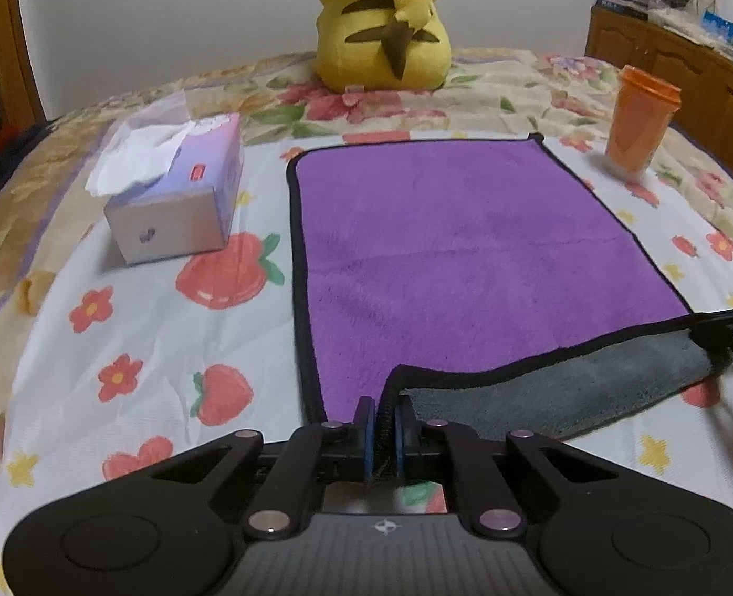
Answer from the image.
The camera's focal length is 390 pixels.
For pixel (416, 193) and pixel (519, 274), whose distance to the camera is larger?
A) pixel (519, 274)
B) pixel (416, 193)
Answer:
B
Estimate the true distance between pixel (416, 193) and pixel (457, 488).
A) 28.6 cm
B) 47.7 cm
Answer:
A
What's the depth of pixel (695, 441) in this frame?
A) 25.6 cm
B) 64.2 cm
C) 40.6 cm
D) 16.2 cm
Answer:
D
